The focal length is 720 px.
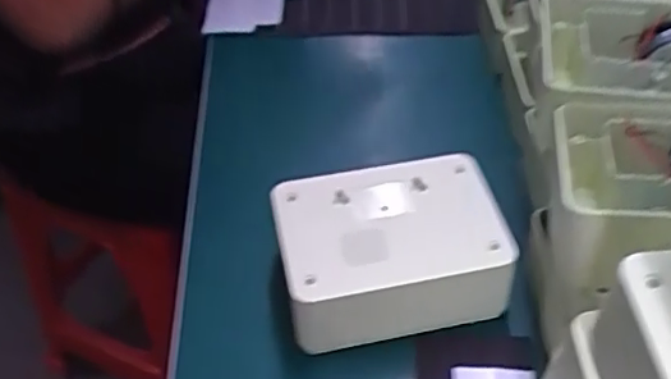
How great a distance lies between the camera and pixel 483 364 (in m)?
0.441

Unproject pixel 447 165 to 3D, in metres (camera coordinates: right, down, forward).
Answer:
(0.077, -0.016, 0.492)

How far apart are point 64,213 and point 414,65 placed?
21.22 inches

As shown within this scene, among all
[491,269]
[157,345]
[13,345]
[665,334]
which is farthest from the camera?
[13,345]

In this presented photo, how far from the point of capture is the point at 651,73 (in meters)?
0.430

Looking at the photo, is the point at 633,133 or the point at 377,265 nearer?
the point at 633,133

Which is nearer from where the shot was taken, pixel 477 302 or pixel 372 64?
pixel 477 302

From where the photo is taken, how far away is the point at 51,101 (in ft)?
2.784

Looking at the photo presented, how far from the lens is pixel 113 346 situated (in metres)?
1.135

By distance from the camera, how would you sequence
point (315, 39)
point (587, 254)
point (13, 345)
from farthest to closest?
point (13, 345) → point (315, 39) → point (587, 254)

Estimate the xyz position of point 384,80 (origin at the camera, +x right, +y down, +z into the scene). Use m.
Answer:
(0.048, -0.104, 0.707)

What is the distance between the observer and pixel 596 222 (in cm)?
33.0

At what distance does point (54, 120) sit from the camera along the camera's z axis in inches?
34.28

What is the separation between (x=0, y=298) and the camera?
1482 millimetres

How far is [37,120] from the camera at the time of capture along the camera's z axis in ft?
2.904

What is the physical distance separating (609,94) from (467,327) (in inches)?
6.74

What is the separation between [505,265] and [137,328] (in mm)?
910

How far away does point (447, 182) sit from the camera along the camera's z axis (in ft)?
1.586

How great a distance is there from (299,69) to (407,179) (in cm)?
27.8

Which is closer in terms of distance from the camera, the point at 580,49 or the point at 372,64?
the point at 580,49

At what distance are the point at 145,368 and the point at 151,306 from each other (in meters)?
0.141

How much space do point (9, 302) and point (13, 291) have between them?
1.21 inches

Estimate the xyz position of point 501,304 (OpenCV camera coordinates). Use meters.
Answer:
(0.108, 0.074, 0.459)
